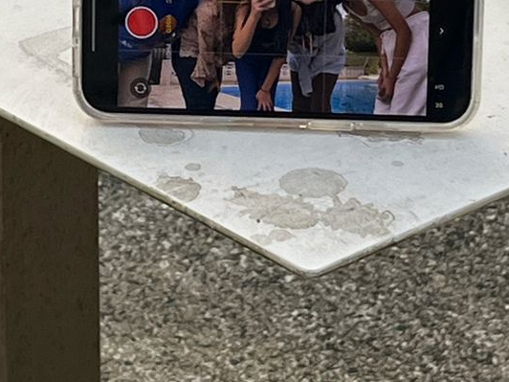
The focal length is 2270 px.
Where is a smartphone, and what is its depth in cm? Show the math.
Location: (292, 55)
Edge pixels: (74, 17), (478, 32)
Size in the image = √((478 − 74)² + (32 − 17)²) = 404 px
Physical size ≈ 14.7 cm
Distance = focal length × physical size / size in the image = 2270 × 14.7 / 404 = 82.6 cm
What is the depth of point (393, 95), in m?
0.82
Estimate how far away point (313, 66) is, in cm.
82.3
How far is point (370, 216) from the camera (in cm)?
78.6
